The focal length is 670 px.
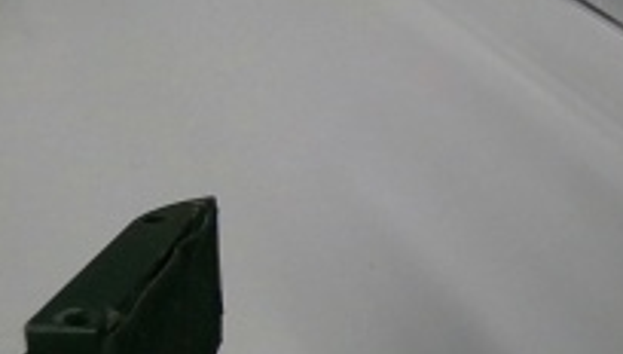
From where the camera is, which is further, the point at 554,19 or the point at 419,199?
the point at 554,19

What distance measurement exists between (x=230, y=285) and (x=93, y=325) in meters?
0.139

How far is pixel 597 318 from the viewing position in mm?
167

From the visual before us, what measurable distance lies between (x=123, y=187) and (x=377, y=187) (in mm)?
92

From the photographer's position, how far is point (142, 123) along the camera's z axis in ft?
0.846

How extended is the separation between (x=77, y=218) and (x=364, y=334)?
0.114 m

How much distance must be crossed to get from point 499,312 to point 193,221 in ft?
0.367

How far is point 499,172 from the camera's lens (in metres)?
0.201

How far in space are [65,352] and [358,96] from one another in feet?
0.583

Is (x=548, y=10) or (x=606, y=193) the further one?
(x=548, y=10)

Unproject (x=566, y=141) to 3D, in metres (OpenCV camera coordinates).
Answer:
(0.080, -0.011, 0.200)

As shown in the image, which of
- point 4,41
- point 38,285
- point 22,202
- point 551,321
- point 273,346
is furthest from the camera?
point 4,41

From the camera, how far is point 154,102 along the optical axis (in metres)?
0.262

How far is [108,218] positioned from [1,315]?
0.045m

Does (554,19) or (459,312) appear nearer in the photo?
(459,312)

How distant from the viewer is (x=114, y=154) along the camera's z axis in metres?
0.253

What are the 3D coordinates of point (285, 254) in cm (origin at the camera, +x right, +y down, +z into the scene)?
(-0.7, 2.4, 20.6)

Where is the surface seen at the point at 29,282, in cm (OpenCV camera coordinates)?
(-9.3, 3.5, 23.0)

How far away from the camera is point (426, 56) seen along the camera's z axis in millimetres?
236

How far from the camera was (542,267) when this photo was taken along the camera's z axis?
18.0cm

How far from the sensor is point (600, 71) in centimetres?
21.1

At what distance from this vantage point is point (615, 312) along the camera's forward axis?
167 mm

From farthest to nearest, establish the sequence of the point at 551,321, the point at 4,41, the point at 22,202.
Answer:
1. the point at 4,41
2. the point at 22,202
3. the point at 551,321
